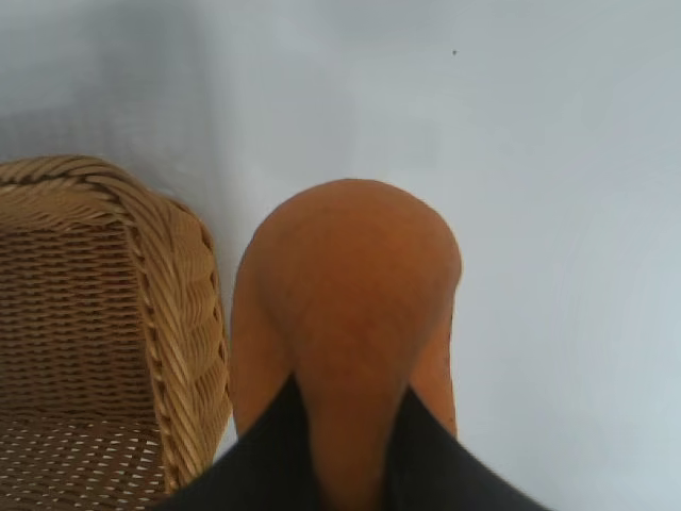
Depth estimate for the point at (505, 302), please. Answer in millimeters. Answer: That's 276 mm.
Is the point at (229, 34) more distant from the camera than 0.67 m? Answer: no
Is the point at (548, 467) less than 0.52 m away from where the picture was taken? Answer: yes
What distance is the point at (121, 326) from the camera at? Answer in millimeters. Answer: Close to 325 mm.
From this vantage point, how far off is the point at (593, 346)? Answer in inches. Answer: That's 10.6 in.
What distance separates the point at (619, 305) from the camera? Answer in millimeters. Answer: The depth is 264 mm.
